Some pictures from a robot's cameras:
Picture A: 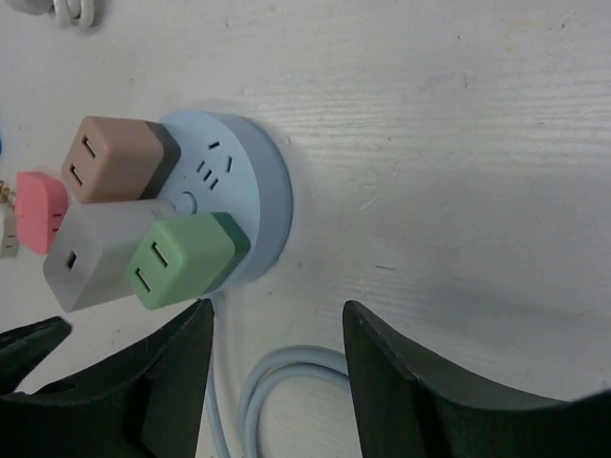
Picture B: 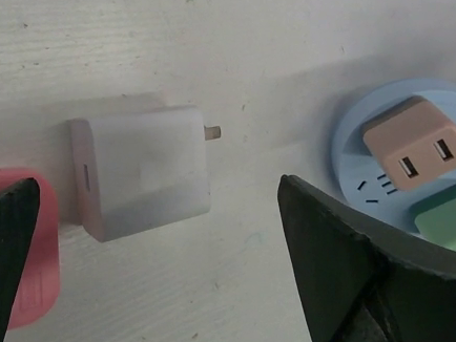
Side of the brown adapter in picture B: right.
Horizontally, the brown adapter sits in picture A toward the left.
